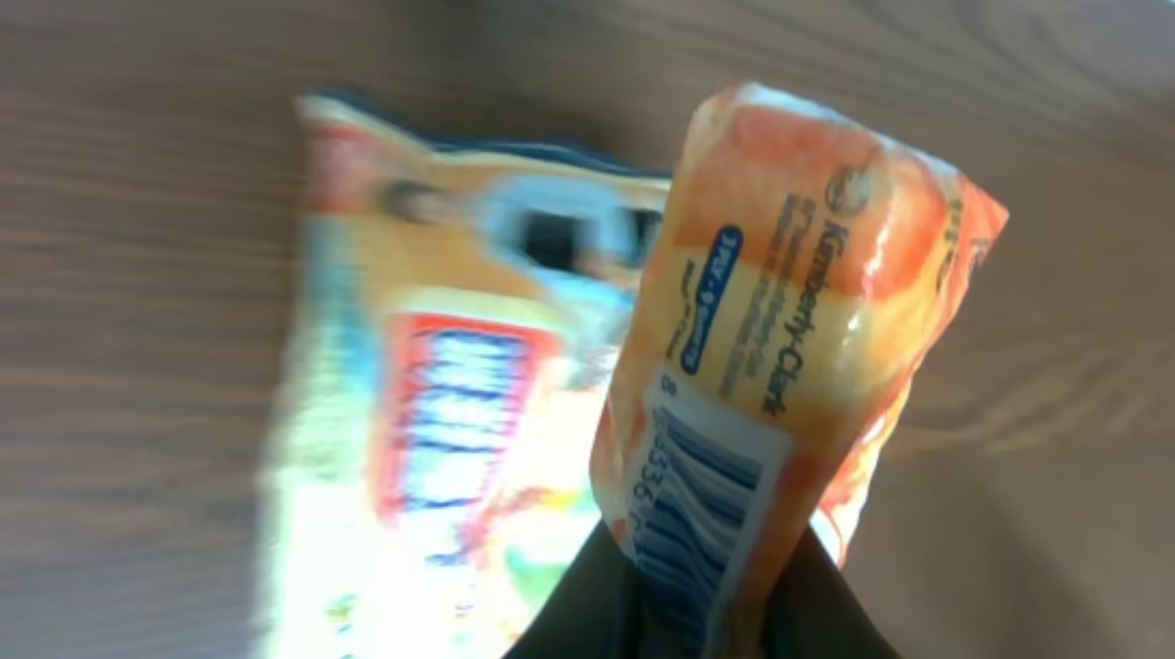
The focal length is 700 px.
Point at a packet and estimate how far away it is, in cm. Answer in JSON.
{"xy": [825, 237], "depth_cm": 6.5}
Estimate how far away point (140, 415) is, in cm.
20.4
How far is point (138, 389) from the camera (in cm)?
20.5
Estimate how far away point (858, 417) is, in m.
0.069
